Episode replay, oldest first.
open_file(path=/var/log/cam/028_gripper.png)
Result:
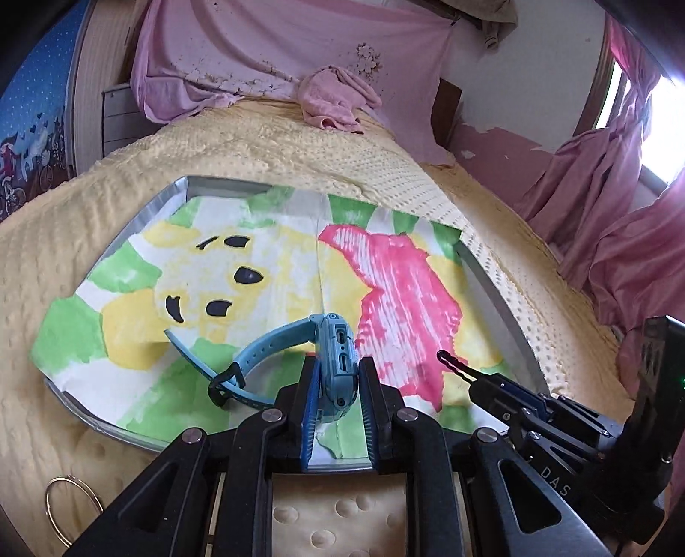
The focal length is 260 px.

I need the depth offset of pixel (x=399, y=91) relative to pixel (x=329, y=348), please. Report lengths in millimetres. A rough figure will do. 996 millimeters
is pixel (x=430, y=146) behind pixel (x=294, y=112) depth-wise yes
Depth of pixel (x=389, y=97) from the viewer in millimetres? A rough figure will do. 1132 millimeters
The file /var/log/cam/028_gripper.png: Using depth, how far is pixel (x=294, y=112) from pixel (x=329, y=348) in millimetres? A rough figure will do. 1076 millimeters
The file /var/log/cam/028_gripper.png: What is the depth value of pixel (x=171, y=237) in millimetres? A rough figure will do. 198 millimeters
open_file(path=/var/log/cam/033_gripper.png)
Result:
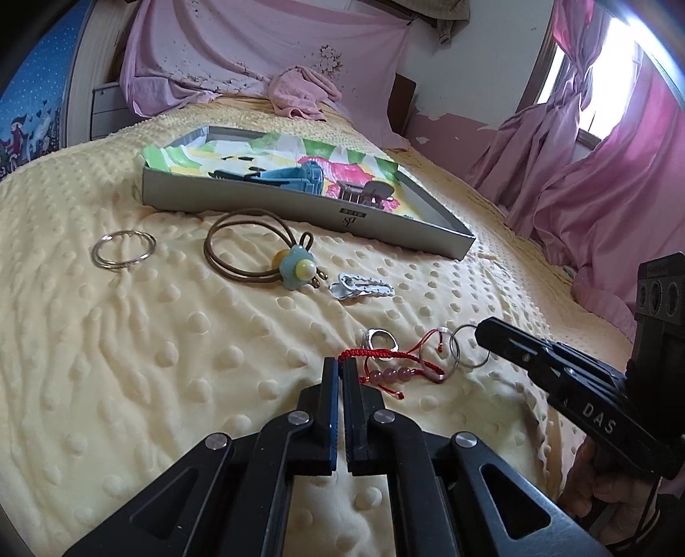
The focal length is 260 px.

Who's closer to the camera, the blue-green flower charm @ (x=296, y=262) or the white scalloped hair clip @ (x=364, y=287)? the blue-green flower charm
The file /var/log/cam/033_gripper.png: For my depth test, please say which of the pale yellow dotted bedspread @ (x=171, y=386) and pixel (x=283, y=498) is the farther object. the pale yellow dotted bedspread @ (x=171, y=386)
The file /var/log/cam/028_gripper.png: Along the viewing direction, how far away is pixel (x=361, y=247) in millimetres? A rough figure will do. 274 millimeters
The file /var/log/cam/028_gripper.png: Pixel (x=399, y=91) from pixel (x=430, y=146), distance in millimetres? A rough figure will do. 385 millimeters
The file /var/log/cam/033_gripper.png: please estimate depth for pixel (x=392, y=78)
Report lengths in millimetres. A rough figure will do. 1268 millimeters
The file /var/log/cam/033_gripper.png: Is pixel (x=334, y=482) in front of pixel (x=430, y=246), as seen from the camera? yes
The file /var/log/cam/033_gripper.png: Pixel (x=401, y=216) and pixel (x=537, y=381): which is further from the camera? pixel (x=401, y=216)
